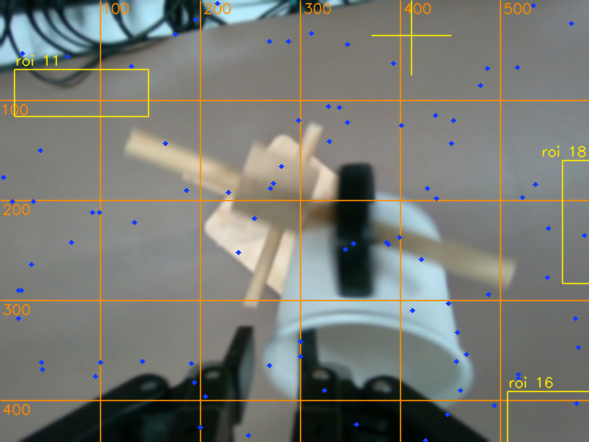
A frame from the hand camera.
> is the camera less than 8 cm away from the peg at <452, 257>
no
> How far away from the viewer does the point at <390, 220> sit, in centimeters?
17.1
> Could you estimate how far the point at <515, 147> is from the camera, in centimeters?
46.4
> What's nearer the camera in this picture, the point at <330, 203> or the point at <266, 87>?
point at <330, 203>
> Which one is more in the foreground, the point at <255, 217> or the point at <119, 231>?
point at <255, 217>
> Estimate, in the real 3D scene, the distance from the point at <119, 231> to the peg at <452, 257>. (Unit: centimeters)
42.8
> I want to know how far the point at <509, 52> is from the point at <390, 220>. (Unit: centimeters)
44.2
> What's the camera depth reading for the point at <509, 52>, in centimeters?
46.7
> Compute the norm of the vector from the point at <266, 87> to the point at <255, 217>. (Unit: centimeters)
37.5
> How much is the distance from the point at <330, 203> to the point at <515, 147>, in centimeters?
42.5
